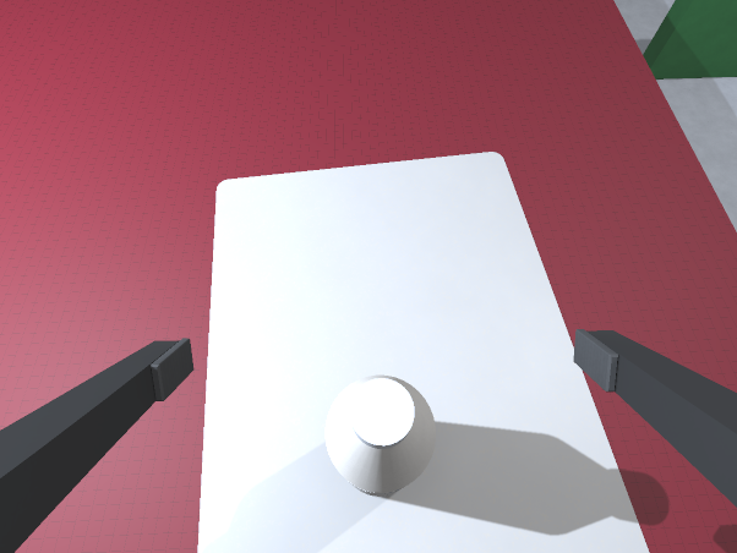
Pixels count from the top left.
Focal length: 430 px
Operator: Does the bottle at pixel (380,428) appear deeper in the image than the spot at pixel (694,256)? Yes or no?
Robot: No.
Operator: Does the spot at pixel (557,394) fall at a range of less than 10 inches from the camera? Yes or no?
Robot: No.
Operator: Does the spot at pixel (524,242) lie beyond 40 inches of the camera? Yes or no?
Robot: No.
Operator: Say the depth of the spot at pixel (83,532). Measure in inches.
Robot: 13.5 inches.
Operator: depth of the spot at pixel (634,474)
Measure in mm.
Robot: 357 millimetres.
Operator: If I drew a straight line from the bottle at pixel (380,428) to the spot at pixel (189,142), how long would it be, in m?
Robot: 0.479 metres.
